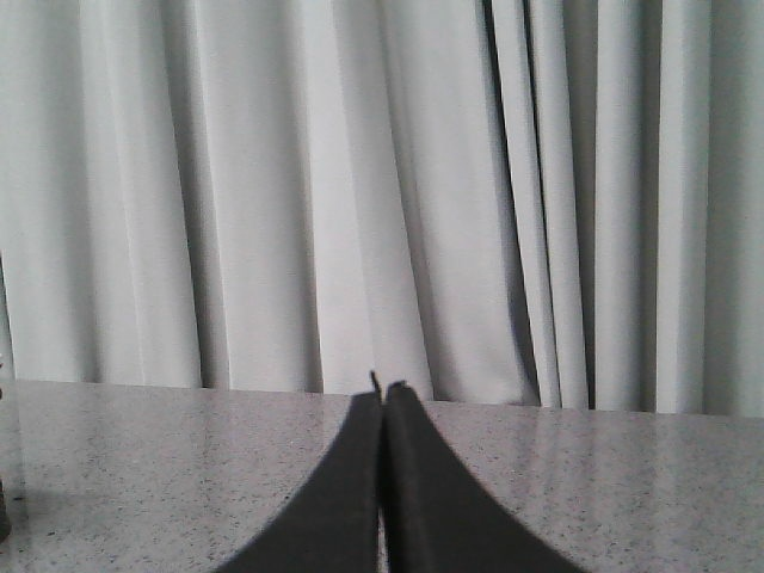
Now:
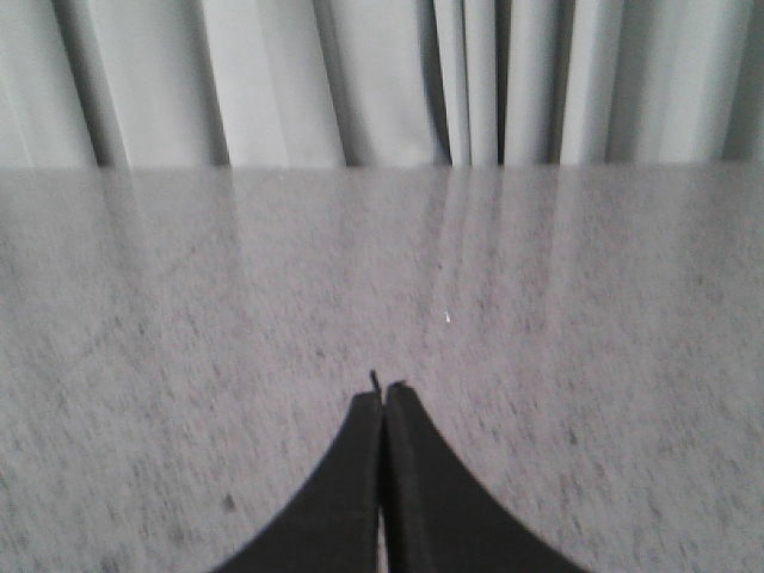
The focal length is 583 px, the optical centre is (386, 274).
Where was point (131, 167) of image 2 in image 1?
[231, 390]
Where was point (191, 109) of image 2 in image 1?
[294, 341]
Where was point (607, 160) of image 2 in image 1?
[705, 413]
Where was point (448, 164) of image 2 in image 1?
[537, 404]
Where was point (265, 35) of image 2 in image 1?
[367, 282]
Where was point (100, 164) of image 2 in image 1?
[205, 388]
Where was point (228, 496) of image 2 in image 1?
out of view
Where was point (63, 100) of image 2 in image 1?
[184, 330]
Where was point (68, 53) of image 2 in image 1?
[196, 290]
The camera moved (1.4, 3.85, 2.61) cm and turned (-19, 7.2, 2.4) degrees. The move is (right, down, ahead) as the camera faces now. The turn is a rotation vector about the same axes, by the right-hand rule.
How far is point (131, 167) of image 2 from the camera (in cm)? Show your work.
Match in image 1: (231, 390)
Lens distortion: small
Corrected for the turn = (231, 390) rotated by (19, -7.2, -2.4) degrees = (152, 203)
Shift in y = 203 - 167 = 36 px
Pixels from centre = 203 - 274 = -71 px
Depth = (focal length * move down - pixels from centre * move ahead) / shift = (583 * 3.85 - (-71) * 2.61) / 36 = (2244.55 - (-185.31)) / 36 = 2429.86 / 36 = 67.5 cm
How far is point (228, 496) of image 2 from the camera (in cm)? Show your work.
Match in image 1: out of view, so can't triangulate
Depth ~ 21.2 cm
